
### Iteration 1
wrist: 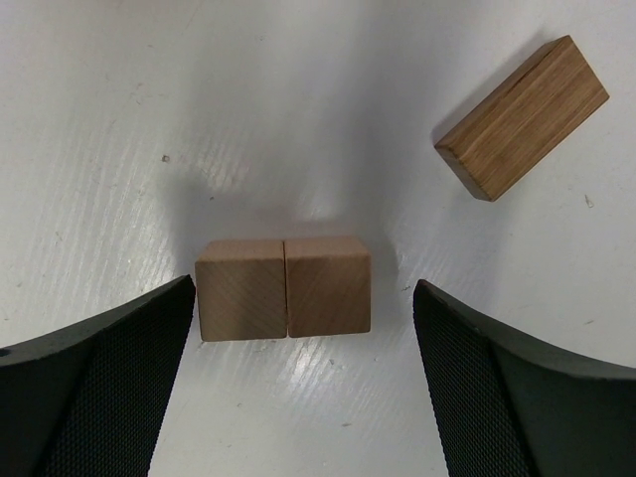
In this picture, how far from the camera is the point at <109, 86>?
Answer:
It's roughly 142 millimetres from the lens.
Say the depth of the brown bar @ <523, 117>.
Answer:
The brown bar @ <523, 117> sits about 144 millimetres away.

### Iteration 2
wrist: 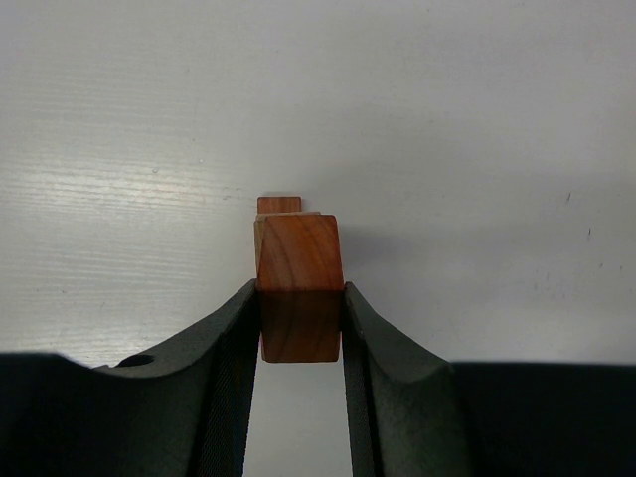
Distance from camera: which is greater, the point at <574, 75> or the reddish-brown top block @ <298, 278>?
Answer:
Looks like the point at <574, 75>.
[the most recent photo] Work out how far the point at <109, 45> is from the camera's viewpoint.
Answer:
I'd say 261 millimetres.
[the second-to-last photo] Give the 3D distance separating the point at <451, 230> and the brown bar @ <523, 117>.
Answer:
The distance is about 51 millimetres.
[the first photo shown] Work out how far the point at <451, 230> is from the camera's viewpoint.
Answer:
The point at <451, 230> sits about 166 millimetres away.
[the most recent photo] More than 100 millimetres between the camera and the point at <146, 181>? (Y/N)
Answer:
Y.
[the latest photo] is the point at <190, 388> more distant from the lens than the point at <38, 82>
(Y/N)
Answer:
N.
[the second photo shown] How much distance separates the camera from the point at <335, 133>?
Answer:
It's about 286 millimetres away.
